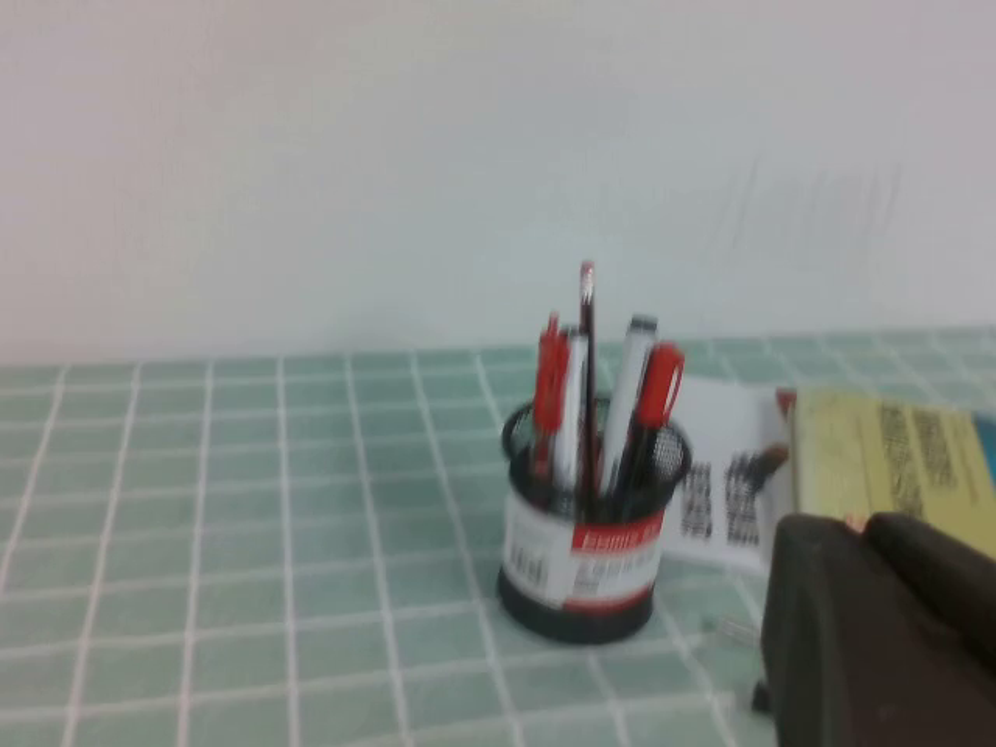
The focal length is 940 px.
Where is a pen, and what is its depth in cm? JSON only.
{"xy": [641, 335], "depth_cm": 44.7}
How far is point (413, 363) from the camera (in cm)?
70.2
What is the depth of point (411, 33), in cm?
58.2
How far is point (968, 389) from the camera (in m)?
0.711
